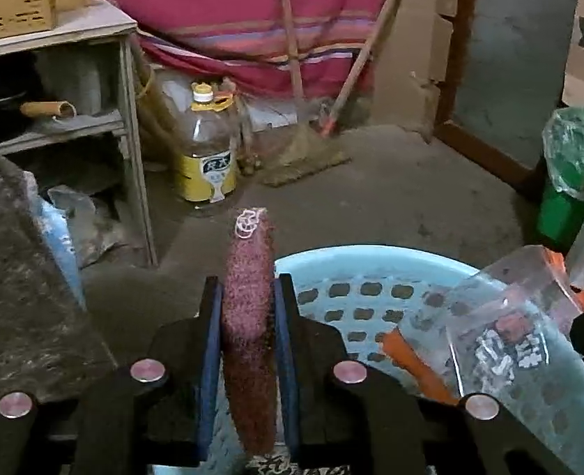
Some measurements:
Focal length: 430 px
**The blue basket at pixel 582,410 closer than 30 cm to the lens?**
Yes

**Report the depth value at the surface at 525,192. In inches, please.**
It's about 54.0 in away.

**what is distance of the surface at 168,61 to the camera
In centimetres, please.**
It's roughly 110.1 cm from the lens.

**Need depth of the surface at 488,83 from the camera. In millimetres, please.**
The camera is 1354 mm from the surface at 488,83.

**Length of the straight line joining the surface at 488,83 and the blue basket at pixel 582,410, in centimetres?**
Close to 142.0 cm.

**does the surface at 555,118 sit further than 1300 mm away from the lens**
No

